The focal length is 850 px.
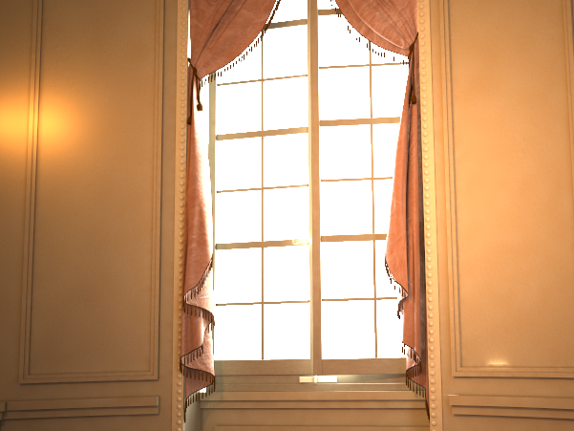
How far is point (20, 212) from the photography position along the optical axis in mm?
4695

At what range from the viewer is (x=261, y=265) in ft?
15.5

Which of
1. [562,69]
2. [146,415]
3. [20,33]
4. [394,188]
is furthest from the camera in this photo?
[20,33]

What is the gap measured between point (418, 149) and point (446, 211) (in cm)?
39

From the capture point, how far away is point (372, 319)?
436 centimetres

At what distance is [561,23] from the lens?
372cm

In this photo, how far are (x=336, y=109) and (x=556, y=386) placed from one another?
186cm

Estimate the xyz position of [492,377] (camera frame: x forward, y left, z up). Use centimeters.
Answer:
(381, -94, -75)

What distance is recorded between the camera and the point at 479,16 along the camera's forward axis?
13.2 feet

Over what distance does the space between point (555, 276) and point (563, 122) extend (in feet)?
2.27

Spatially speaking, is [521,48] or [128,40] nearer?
[521,48]

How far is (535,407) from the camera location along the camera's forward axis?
3606 millimetres

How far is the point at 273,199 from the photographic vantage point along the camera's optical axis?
15.5 ft

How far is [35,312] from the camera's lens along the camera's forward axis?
4630 mm

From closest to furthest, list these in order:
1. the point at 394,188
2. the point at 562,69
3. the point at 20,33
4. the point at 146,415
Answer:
the point at 562,69, the point at 394,188, the point at 146,415, the point at 20,33

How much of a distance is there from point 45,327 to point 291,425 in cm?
138

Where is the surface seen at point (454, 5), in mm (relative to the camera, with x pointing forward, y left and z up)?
(4130, -826, 1046)

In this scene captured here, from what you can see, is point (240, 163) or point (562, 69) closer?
point (562, 69)

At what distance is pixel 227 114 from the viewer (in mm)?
4908

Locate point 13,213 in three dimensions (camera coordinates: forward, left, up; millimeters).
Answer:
(4693, 1418, 12)

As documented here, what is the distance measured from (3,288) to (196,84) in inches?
57.3

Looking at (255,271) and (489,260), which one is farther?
(255,271)

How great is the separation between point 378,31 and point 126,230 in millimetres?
1701
